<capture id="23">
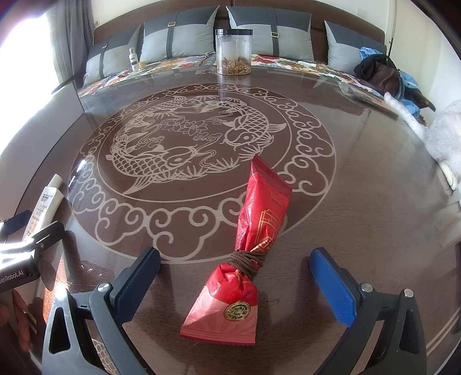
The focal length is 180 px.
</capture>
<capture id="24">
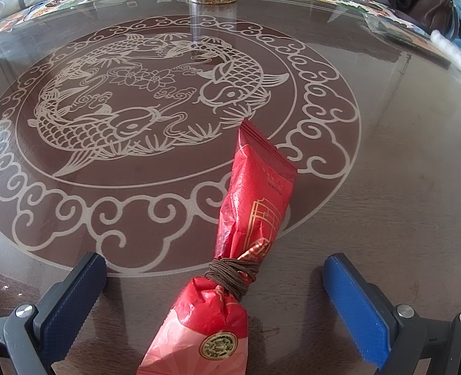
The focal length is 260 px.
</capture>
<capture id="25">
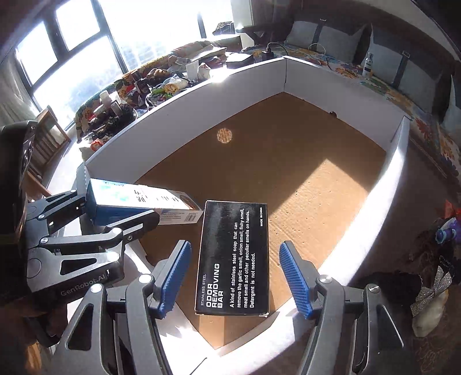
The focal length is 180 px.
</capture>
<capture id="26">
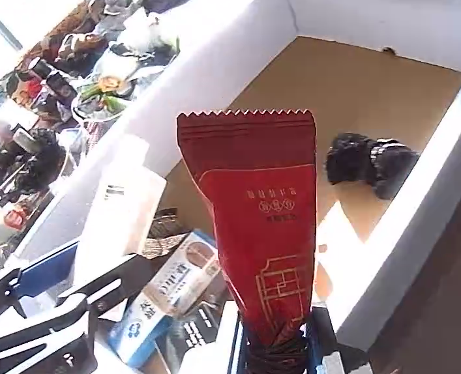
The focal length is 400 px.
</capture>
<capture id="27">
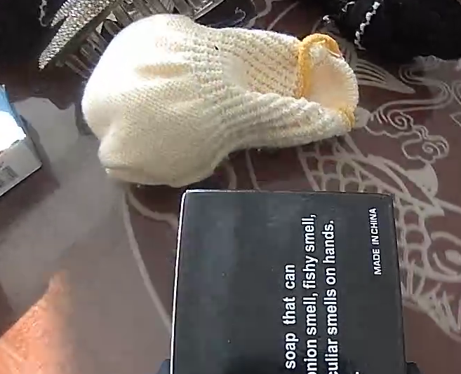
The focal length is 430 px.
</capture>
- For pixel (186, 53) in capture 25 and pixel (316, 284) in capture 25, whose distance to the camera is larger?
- pixel (186, 53) in capture 25
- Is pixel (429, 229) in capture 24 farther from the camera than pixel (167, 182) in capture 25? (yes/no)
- no
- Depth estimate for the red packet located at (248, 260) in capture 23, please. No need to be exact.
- approximately 9 cm
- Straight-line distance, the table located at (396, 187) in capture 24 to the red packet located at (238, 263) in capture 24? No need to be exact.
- approximately 12 cm
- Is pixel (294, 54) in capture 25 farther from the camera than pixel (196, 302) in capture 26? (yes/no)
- yes
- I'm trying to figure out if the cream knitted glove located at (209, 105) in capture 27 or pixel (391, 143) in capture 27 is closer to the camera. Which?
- the cream knitted glove located at (209, 105) in capture 27
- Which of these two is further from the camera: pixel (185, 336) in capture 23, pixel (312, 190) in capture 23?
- pixel (312, 190) in capture 23
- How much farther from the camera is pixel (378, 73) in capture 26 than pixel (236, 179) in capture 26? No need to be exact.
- approximately 33 cm
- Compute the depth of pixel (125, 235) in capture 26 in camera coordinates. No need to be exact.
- approximately 22 cm
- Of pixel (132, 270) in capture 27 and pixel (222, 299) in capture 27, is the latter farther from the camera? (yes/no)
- no
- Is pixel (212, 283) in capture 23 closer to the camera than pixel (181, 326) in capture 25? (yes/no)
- yes
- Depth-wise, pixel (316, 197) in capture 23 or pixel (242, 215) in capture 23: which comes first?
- pixel (242, 215) in capture 23
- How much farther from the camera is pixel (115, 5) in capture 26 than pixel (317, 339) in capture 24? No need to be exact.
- 94 cm
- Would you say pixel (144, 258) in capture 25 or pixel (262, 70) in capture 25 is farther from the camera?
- pixel (262, 70) in capture 25
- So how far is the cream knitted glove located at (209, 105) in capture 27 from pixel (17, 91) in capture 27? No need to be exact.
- approximately 12 cm
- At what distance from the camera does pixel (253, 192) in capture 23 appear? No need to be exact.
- approximately 11 cm
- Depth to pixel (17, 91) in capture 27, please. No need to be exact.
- approximately 20 cm
